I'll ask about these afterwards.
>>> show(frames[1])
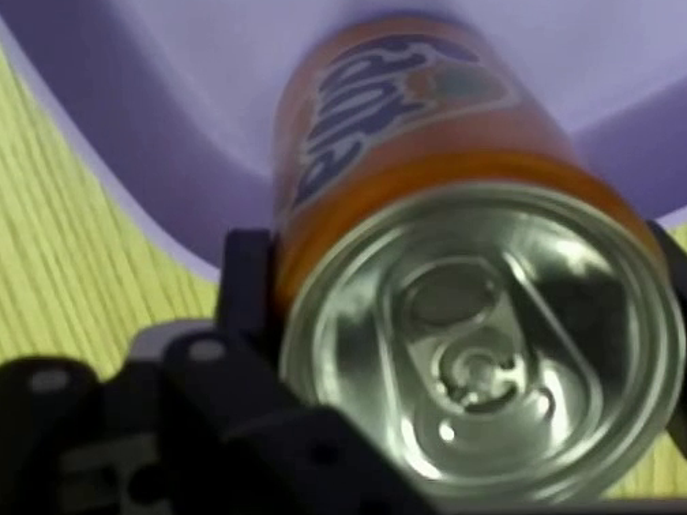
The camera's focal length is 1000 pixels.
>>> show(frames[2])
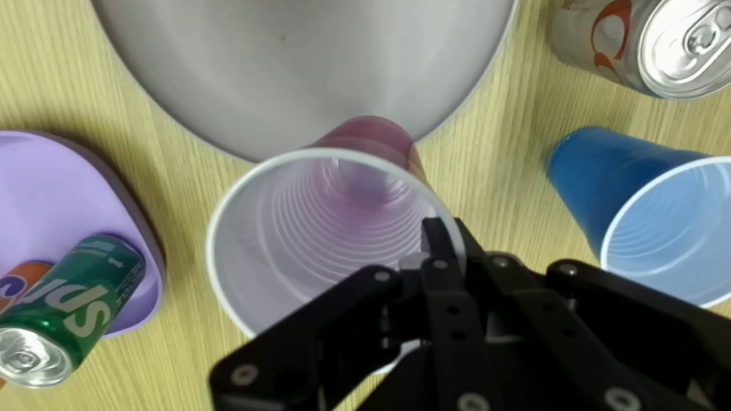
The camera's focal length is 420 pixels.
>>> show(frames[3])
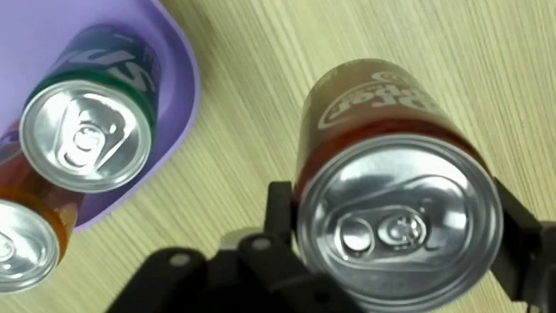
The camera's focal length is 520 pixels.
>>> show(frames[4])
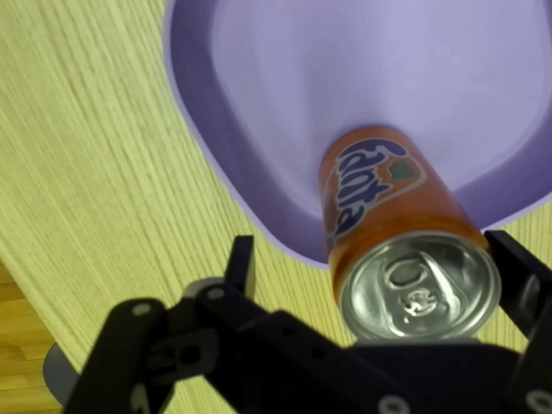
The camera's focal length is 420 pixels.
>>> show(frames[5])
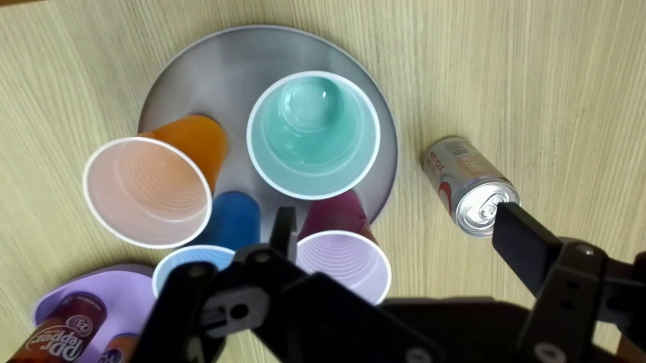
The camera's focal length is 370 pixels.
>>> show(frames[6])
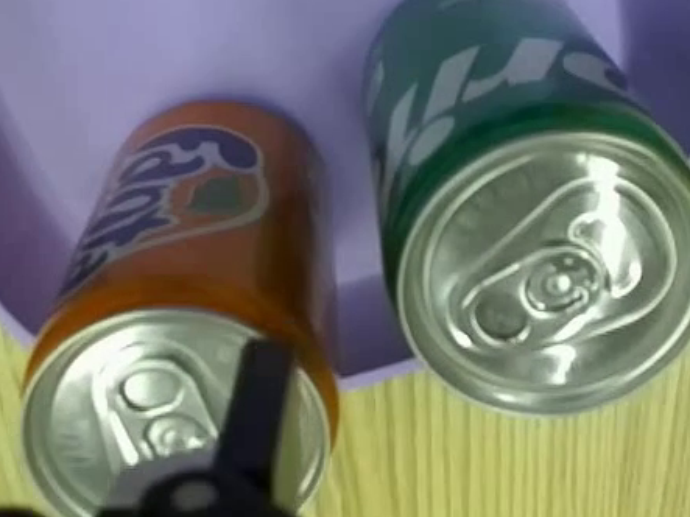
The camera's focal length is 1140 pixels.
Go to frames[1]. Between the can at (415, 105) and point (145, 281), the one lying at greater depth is point (145, 281).
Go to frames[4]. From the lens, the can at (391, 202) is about 0.153 m away.
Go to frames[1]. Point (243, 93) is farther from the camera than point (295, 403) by 0.115 m.
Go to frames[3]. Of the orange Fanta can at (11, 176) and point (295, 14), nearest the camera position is the orange Fanta can at (11, 176).
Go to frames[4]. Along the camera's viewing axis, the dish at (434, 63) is 0.204 m out.
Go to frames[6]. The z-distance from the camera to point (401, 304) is 0.187 m.
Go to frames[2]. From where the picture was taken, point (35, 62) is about 0.291 m away.
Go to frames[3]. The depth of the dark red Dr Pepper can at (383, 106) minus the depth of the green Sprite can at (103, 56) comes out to -0.107 m.
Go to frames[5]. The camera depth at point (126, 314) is 0.481 m.
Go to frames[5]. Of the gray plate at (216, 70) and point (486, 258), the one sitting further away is point (486, 258).
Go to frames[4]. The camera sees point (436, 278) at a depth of 0.137 m.
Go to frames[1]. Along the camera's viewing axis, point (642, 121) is 0.236 m out.
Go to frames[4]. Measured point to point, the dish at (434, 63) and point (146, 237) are 0.190 m apart.
